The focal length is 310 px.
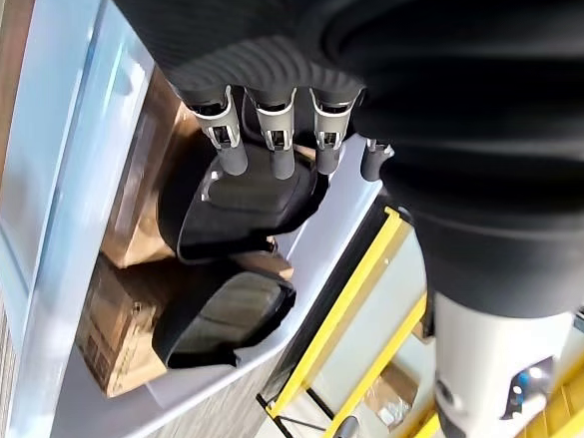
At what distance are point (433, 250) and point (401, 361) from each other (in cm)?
152.8

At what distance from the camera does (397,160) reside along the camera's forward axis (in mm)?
66

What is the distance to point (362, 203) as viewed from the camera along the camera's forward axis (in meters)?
0.524

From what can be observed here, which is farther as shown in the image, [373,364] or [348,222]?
[373,364]

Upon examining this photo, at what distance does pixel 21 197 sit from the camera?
0.360 metres

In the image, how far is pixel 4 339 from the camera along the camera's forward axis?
623 millimetres

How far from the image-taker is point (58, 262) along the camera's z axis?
0.662ft

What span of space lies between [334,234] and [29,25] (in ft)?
1.563

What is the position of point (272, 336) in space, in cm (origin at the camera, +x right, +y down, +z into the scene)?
(-3.6, 21.5, 56.0)

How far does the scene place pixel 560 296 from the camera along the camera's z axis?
5.2 centimetres

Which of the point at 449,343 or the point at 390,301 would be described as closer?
the point at 449,343

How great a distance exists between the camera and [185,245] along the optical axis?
1.168ft

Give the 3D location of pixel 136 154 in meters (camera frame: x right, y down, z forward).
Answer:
(-0.156, -0.065, 0.323)

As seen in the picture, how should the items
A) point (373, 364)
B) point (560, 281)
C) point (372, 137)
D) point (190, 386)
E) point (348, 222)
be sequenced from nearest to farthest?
point (560, 281), point (372, 137), point (190, 386), point (348, 222), point (373, 364)

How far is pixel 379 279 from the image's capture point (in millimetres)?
1510

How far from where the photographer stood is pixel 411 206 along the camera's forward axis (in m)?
0.064

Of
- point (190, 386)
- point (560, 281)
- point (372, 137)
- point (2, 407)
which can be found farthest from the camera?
point (2, 407)

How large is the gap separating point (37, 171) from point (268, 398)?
1661mm

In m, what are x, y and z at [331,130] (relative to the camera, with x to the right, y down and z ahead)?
(0.019, -0.042, 0.149)

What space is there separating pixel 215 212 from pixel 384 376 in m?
1.259

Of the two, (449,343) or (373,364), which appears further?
(373,364)

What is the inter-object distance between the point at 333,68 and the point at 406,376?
1558 millimetres

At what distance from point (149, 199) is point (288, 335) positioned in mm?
367
